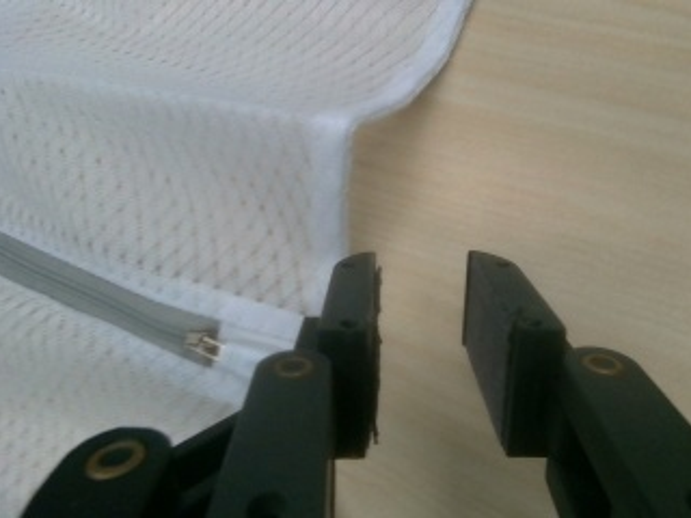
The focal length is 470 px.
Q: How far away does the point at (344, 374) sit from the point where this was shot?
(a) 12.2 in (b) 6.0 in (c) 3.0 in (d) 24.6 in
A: c
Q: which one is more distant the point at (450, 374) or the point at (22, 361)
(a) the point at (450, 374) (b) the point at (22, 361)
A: b
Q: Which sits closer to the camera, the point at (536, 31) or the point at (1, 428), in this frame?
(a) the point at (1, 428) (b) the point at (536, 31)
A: b
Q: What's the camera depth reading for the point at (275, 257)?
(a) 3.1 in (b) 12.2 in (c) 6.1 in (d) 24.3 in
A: c
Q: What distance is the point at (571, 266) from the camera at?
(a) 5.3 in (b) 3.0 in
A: a
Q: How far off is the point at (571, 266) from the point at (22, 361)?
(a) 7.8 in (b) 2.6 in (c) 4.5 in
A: a
